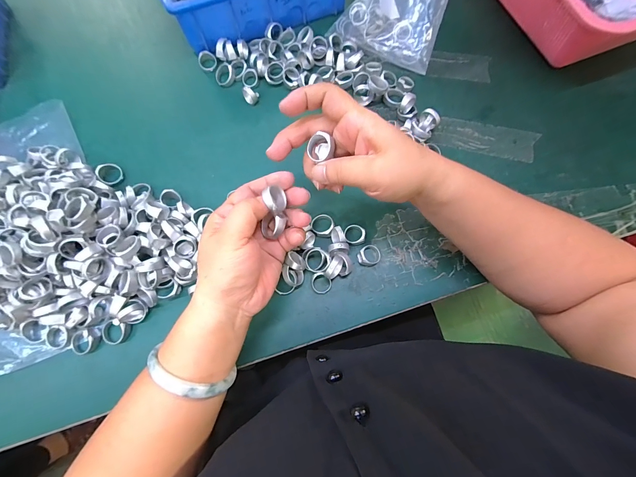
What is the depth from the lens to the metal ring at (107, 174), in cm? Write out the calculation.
Edges: (95, 174), (124, 174)
Actual span across the view ≈ 3.4 cm
Span in the image = 124 − 95 = 29 px
Focal length ≈ 290 px
Depth = focal length × actual span ÷ span in the image = 290 × 3.4 ÷ 29 = 34.0 cm
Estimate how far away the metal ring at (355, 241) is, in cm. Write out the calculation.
Edges: (343, 233), (365, 233)
Actual span across the view ≈ 2.4 cm
Span in the image = 365 − 343 = 22 px
Depth = focal length × actual span ÷ span in the image = 290 × 2.4 ÷ 22 = 31.6 cm
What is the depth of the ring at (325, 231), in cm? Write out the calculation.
Edges: (310, 225), (334, 225)
Actual span across the view ≈ 2.7 cm
Span in the image = 334 − 310 = 24 px
Depth = focal length × actual span ÷ span in the image = 290 × 2.7 ÷ 24 = 32.6 cm
